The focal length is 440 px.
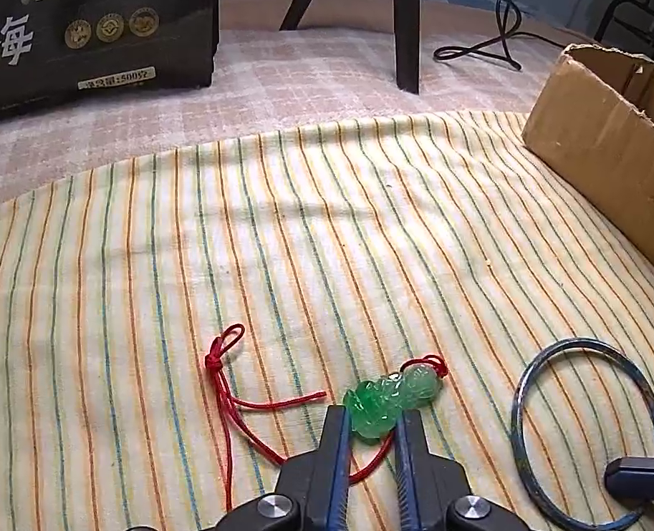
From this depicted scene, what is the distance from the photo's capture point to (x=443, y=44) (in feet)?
1.11

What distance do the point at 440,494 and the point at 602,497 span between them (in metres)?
0.07

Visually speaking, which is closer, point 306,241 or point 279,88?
point 306,241

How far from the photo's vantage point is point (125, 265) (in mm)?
145

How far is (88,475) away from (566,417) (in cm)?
14.7

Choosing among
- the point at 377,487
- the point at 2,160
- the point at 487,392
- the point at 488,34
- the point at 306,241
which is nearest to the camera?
the point at 377,487

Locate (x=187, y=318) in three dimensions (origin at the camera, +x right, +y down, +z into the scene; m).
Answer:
(-0.044, 0.016, 0.135)

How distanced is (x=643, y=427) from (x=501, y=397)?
6.1 cm

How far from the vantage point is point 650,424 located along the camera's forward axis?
122mm

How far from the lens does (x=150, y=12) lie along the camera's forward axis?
0.651 ft

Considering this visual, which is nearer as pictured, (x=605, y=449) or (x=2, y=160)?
(x=605, y=449)

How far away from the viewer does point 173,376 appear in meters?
0.12

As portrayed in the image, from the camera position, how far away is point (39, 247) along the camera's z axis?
14.7cm

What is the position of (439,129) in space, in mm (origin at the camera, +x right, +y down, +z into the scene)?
(57, -71, 216)

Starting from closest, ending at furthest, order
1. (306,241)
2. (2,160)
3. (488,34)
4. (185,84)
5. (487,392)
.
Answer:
(487,392), (306,241), (2,160), (185,84), (488,34)

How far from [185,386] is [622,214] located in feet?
0.69

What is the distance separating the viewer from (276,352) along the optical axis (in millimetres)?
131

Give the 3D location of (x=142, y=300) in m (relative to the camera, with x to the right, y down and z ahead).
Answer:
(-0.061, 0.010, 0.137)

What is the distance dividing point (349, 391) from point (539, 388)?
0.209 feet

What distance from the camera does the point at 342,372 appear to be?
0.423 ft

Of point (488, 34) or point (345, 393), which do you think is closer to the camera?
point (345, 393)

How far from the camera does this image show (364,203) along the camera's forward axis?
178 mm

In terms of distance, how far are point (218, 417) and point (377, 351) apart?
0.172ft
